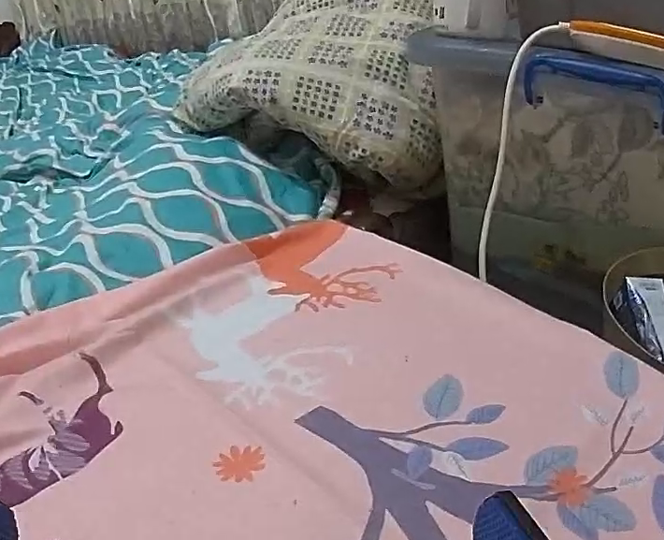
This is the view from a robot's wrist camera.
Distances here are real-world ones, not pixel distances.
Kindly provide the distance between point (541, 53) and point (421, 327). 299 millimeters
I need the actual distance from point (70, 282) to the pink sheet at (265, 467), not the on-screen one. 358 millimeters
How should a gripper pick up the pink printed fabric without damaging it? Pinch an edge and lift gently
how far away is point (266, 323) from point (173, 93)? 769 millimeters
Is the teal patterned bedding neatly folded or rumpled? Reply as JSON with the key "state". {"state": "rumpled"}
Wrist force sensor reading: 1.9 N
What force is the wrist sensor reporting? 1.9 N
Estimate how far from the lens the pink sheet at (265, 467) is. 340 millimeters
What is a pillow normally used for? Resting your head on
